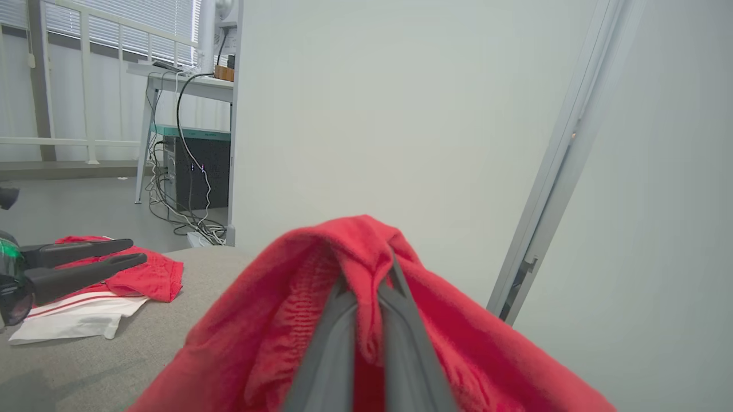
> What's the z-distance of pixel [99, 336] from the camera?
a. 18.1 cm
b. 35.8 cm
b. 35.8 cm
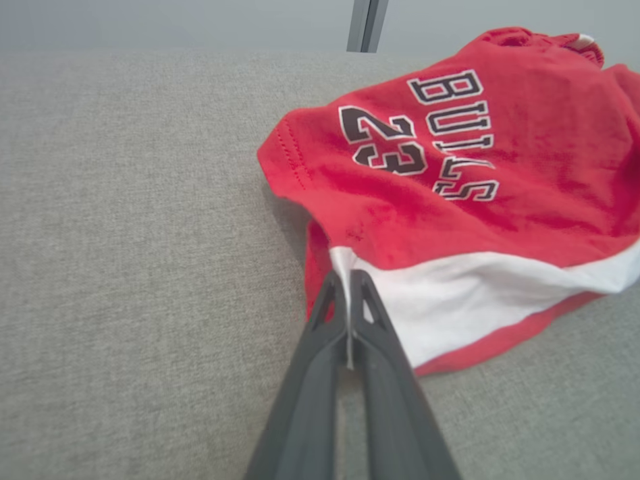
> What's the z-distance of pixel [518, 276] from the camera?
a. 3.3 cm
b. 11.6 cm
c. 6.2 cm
b. 11.6 cm
